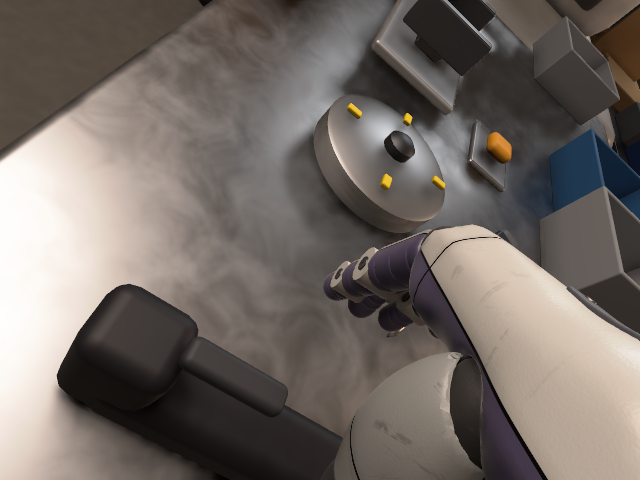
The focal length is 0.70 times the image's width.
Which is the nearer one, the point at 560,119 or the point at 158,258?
the point at 158,258

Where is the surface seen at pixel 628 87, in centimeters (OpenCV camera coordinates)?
(237.5, -117.4, 348.4)

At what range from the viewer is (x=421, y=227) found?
0.552 meters

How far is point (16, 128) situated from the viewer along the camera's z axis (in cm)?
120.9

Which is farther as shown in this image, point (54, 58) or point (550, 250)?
point (54, 58)

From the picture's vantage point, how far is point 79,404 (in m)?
0.270

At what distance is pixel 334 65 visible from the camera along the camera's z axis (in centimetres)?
61.1

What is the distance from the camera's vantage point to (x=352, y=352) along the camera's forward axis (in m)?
0.404

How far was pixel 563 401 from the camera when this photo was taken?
7.2 centimetres

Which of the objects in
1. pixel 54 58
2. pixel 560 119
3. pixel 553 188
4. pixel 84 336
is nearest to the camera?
pixel 84 336

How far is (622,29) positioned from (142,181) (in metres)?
4.318

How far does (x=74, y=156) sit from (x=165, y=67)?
0.473ft

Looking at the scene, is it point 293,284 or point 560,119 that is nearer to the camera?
point 293,284

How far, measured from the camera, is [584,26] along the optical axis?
2070 millimetres

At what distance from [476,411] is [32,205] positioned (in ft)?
1.049

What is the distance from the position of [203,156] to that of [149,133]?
0.160ft

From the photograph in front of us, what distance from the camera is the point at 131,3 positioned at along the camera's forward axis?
166.6 cm

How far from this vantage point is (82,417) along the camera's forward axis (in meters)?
0.268

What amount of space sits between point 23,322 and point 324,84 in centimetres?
43.3

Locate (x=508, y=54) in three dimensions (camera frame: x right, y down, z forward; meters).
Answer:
(0.451, -0.444, 1.082)

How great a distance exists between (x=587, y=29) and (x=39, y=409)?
2.526 meters

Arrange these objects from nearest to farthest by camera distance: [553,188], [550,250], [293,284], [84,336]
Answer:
[84,336]
[293,284]
[550,250]
[553,188]

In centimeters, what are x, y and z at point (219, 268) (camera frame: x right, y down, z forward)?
(-8.1, 2.3, 36.7)
